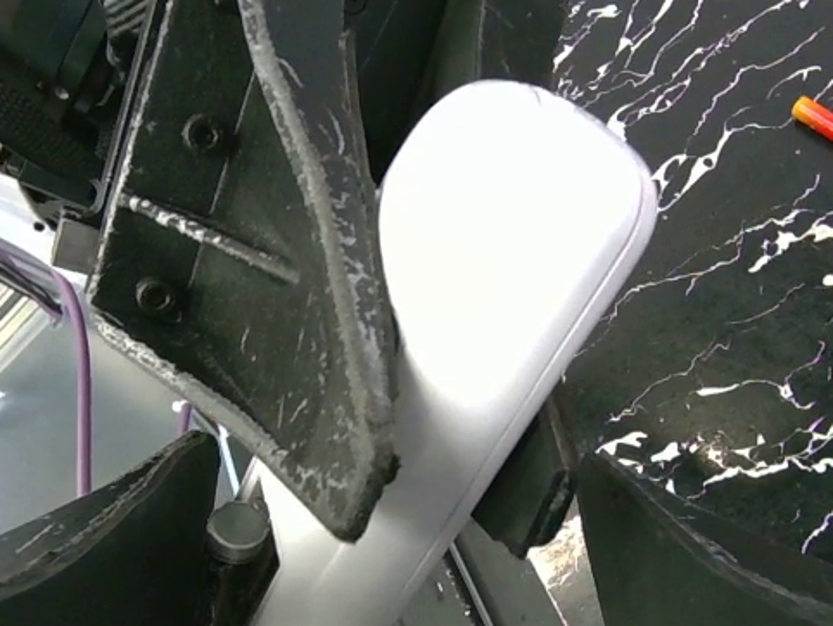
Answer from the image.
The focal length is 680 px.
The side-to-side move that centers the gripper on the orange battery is 20.3 cm right.
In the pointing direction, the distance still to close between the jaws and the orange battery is 24.2 cm.
